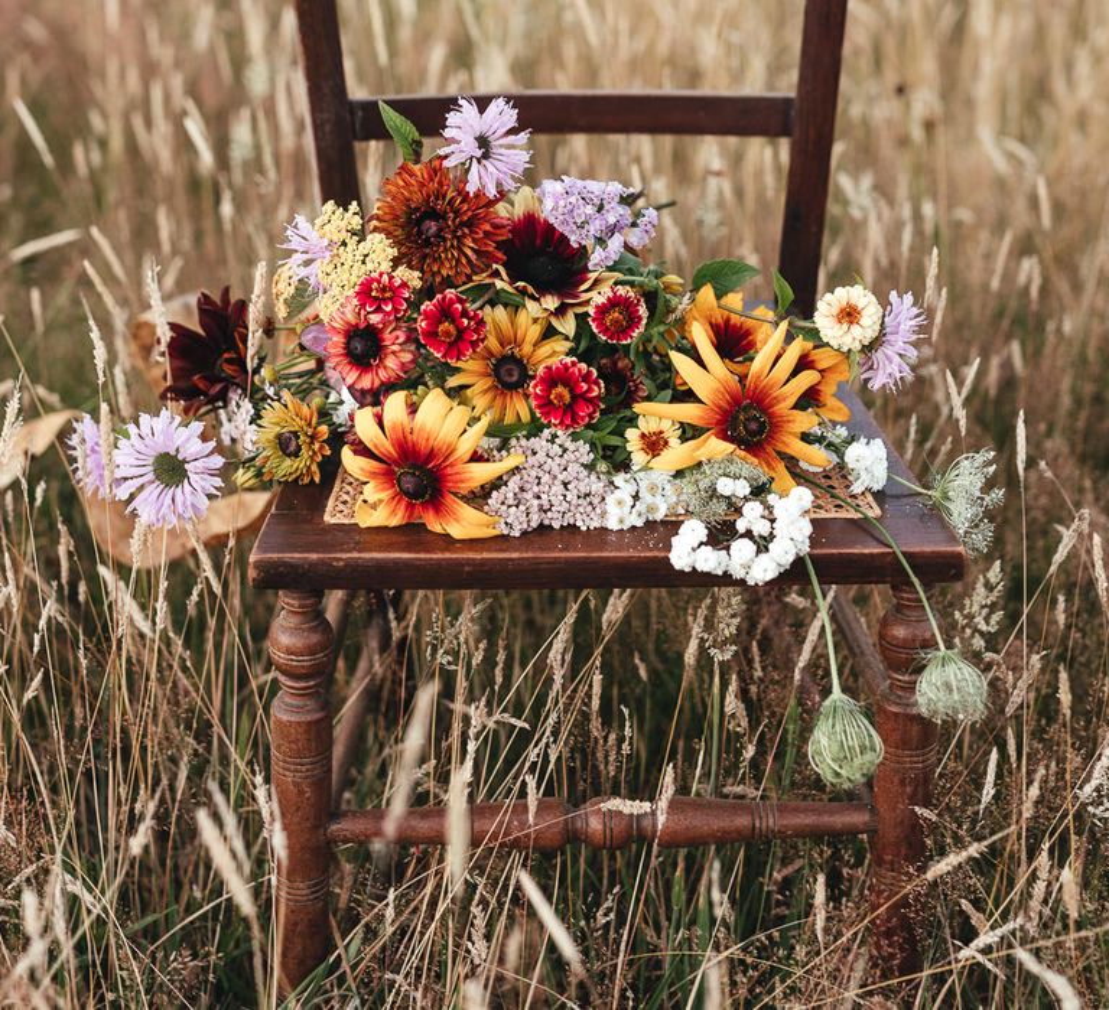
Input: So is the chair back slat at x=598, y=113 further from the camera than 290 cm, would you say?
Output: No.
Input: Is the separation between the chair seat and the camera under 300 cm?
Output: Yes.
Input: dist the chair back slat at x=598, y=113 to the chair stretcher rung at x=610, y=823?
Output: Straight line: 52 cm.
Input: Depth to the chair stretcher rung at x=610, y=823, please.
Output: It's 127 cm away.
